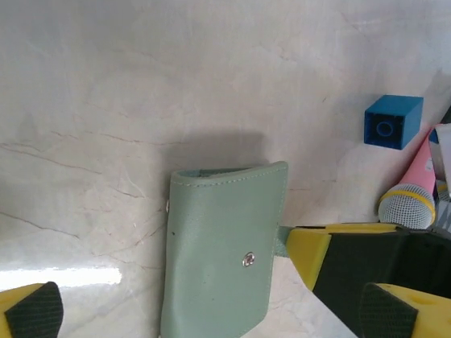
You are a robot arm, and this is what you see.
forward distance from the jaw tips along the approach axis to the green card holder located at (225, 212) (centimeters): 6.0
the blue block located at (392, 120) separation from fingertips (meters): 0.237
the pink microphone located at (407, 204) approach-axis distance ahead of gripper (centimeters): 20.6
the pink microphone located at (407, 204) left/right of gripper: right
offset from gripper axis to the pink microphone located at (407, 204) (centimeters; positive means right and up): 20.1, -8.8
